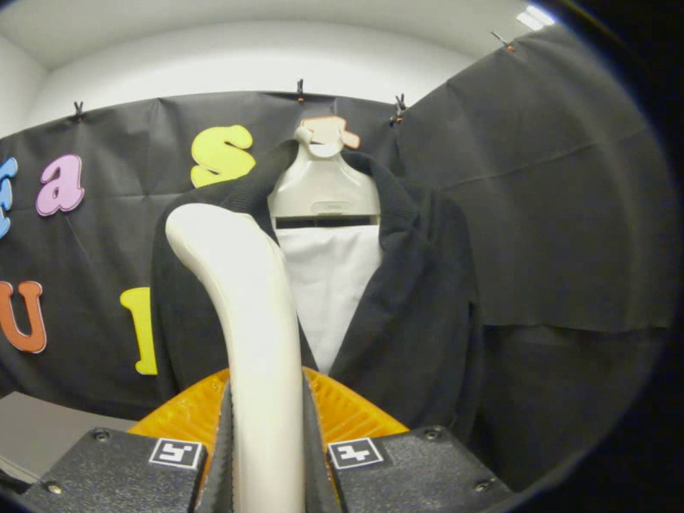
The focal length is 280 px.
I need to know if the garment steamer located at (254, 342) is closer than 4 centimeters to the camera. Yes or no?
no
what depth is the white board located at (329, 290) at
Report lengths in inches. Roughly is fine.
It's roughly 12 inches from the lens.
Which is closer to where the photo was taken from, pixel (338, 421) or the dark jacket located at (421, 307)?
Pixel (338, 421) is in front.
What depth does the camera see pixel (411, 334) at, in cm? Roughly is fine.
It's about 30 centimeters away.
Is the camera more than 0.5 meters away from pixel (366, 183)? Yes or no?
no
